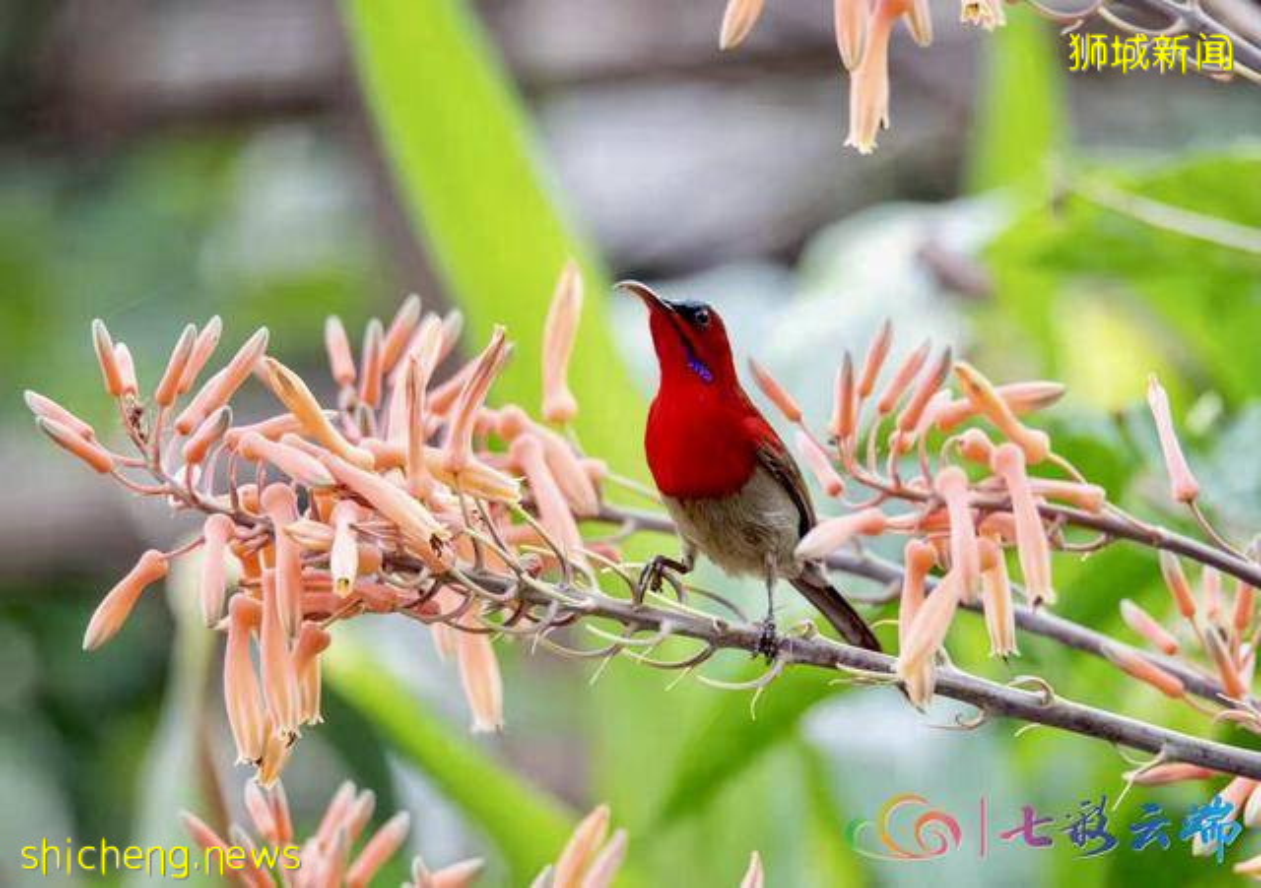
* **the crimson sunbird maximum length:** 11cm.
* **depth of the crimson sunbird:** 70cm.
* **the crimson sunbird aperture needed:** 3cm.
* **the flower cluster at column 345, row 501 grasp width:** 12cm.
